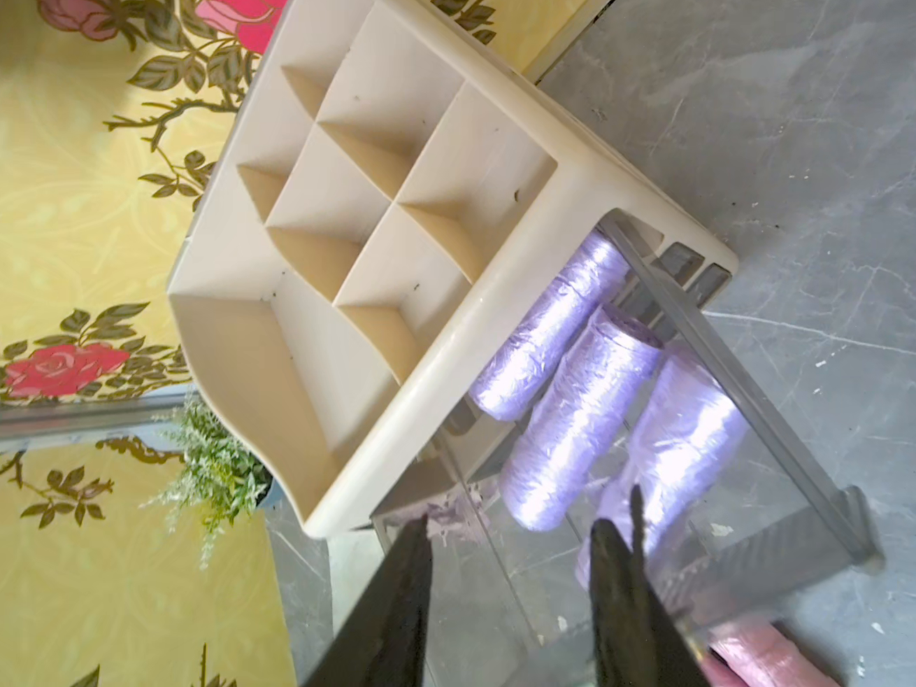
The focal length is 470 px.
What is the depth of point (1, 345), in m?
0.51
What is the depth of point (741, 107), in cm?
36.8
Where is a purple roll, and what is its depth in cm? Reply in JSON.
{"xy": [611, 359], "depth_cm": 20.1}
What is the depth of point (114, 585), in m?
0.60
